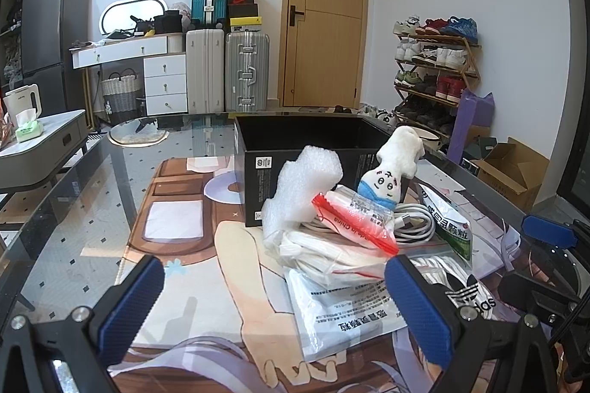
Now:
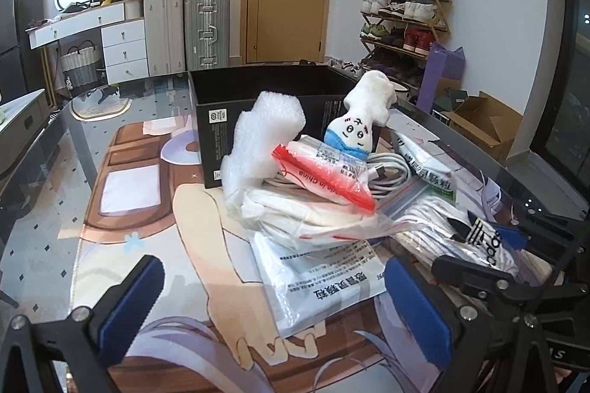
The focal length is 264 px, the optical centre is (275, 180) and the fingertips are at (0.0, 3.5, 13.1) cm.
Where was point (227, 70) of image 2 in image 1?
[272, 119]
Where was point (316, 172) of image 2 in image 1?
[349, 219]
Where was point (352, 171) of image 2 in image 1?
[380, 220]
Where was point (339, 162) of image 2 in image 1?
[369, 211]
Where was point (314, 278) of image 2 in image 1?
[340, 313]
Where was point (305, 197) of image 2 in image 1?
[338, 241]
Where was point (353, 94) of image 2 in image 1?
[385, 149]
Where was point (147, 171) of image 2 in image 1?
[190, 205]
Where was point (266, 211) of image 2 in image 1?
[302, 251]
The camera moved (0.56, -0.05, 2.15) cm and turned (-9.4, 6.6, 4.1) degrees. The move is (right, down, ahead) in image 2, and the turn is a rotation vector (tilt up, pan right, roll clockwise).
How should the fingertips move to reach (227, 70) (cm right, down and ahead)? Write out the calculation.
In image 1: (272, 119)
Lens distortion: small
Corrected for the turn = (272, 119) rotated by (9.4, -6.6, -4.1) degrees = (234, 72)
Parallax in x = 234 - 227 = 7 px, too small to triangulate
Estimated depth ≈ 27.3 cm
Right of the camera ≈ -5.3 cm
Down from the camera ≈ -12.3 cm
From the fingertips = (right, down, depth) - fingertips = (-5.3, -12.3, 27.3) - (0.0, 3.5, 13.1) = (-5.3, -15.8, 14.2) cm
Between the fingers? no
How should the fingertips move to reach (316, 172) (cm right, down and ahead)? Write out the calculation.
In image 1: (349, 219)
Lens distortion: small
Corrected for the turn = (349, 219) rotated by (9.4, -6.6, -4.1) degrees = (318, 171)
Parallax in x = 318 - 316 = 2 px, too small to triangulate
Estimated depth ≈ 14.1 cm
Right of the camera = (x - centre x) * depth / focal length = (316 - 275) * 14.1 / 264 = 2.2 cm
Down from the camera = (y - centre y) * depth / focal length = (172 - 180) * 14.1 / 264 = -0.4 cm
From the fingertips = (right, down, depth) - fingertips = (2.2, -0.4, 14.1) - (0.0, 3.5, 13.1) = (2.2, -3.9, 1.0) cm
Between the fingers? no
